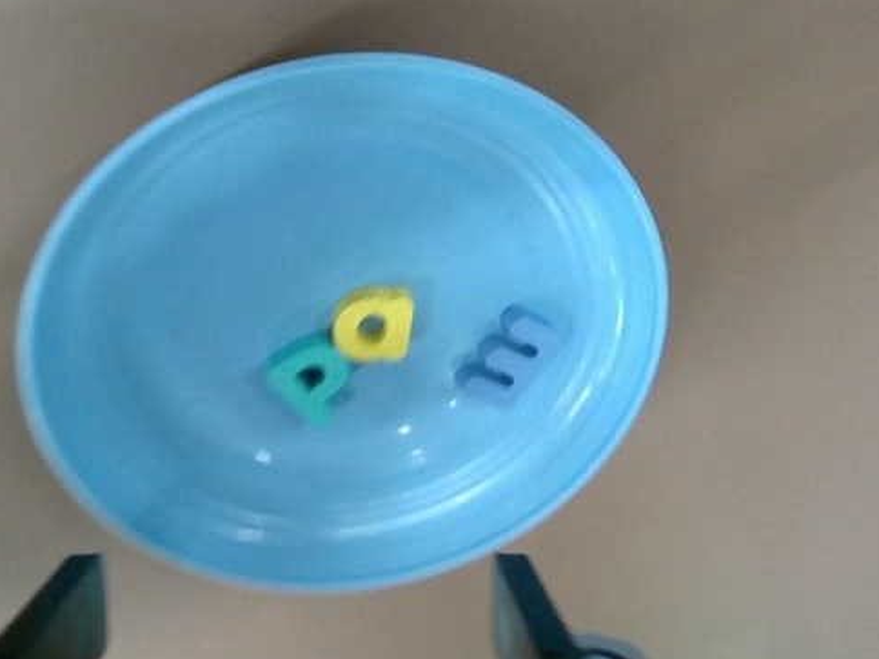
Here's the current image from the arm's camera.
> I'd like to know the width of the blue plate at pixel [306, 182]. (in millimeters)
About 192 millimeters
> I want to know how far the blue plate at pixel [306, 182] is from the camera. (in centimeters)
About 20.3 centimeters
